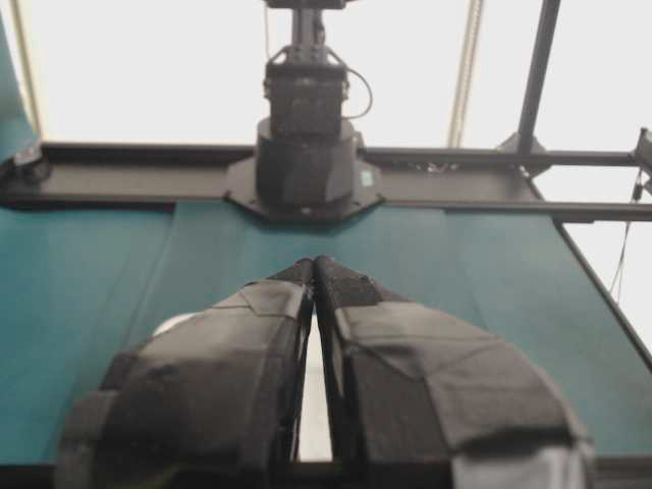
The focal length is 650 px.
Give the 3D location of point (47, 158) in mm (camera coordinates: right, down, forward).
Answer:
(-375, -115, 908)

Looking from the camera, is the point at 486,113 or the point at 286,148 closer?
the point at 286,148

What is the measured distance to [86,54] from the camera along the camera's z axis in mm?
1297

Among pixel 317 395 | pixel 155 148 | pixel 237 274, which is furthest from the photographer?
pixel 155 148

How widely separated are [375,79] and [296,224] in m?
0.629

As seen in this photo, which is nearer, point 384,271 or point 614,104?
point 384,271

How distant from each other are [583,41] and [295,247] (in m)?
0.827

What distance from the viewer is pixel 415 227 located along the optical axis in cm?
75.5

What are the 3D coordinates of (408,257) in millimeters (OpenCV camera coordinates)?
(101, 18, 699)

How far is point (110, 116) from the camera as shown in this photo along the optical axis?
53.77 inches

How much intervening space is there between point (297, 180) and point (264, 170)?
0.046 metres

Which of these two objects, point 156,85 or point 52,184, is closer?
point 52,184

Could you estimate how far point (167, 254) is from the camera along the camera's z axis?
0.693 metres

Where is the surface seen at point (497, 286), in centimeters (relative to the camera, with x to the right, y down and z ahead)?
(18.6, 4.7, 65.7)

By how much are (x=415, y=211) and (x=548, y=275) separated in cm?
17.9

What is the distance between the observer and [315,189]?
762 millimetres

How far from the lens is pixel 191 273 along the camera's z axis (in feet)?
2.171

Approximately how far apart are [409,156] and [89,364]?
549 mm

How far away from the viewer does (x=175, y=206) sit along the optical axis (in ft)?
2.595

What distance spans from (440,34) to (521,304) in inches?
29.51

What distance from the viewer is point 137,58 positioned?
4.242 ft

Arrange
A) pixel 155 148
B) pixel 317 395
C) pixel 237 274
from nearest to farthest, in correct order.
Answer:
pixel 317 395 → pixel 237 274 → pixel 155 148

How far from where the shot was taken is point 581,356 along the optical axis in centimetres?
57.0
